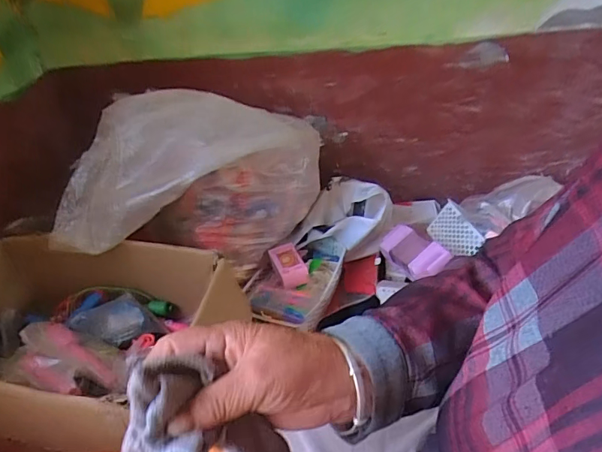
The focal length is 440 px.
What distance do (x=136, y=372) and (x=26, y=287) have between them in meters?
0.95

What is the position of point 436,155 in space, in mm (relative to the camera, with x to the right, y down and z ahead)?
(383, -199, 1258)

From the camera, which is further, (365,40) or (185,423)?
(365,40)

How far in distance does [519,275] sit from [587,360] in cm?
9.1

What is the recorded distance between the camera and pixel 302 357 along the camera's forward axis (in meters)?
0.27

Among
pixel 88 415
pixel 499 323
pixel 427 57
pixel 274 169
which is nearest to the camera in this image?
pixel 499 323

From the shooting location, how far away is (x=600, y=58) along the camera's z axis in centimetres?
105.7

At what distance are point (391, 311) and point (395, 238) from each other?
76.3 cm

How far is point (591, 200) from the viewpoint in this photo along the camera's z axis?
238 mm

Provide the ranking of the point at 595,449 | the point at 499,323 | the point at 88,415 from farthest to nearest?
1. the point at 88,415
2. the point at 499,323
3. the point at 595,449

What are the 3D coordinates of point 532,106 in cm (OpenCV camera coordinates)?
(59.3, -30.6, 113.8)

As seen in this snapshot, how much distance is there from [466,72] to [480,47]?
6.2 centimetres

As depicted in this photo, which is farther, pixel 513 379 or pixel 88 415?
pixel 88 415

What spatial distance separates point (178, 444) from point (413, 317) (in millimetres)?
173

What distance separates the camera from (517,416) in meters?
0.22

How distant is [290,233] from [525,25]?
72.3 centimetres

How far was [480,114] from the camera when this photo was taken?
1.15m

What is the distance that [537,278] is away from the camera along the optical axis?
0.26 m

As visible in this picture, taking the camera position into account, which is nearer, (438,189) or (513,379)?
(513,379)

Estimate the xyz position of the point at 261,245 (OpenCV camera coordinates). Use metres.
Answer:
(-0.096, 0.047, 1.089)

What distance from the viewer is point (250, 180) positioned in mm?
968

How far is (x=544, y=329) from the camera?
0.782 ft

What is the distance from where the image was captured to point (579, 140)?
1.17 meters
